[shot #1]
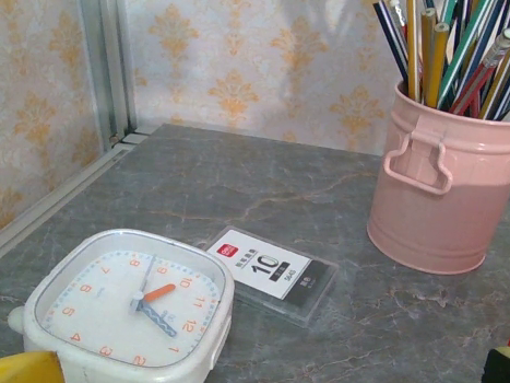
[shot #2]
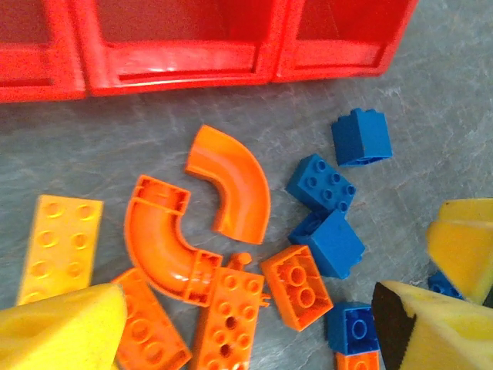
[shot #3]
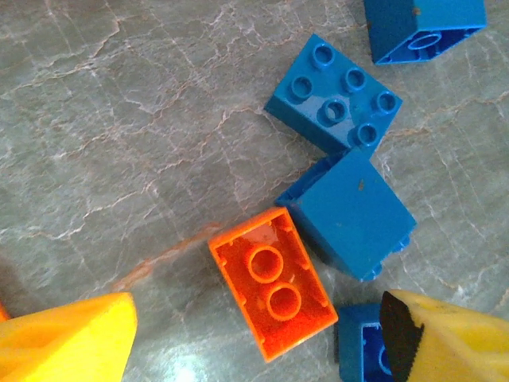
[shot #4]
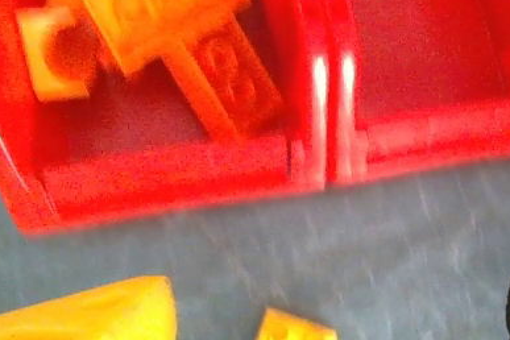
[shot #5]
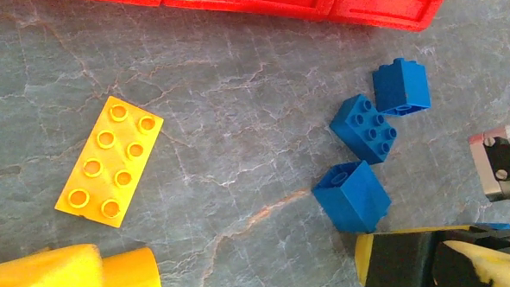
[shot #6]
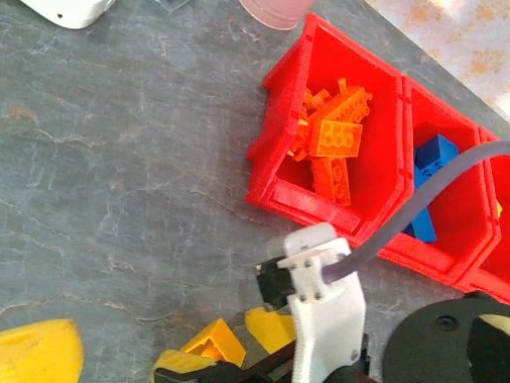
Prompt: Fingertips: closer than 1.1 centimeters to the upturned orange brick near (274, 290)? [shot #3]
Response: nope

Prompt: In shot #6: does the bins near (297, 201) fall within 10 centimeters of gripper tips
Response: nope

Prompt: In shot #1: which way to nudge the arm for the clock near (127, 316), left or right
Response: left

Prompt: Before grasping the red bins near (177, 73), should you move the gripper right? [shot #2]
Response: nope

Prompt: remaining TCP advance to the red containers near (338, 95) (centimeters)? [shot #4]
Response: approx. 10.6 centimeters

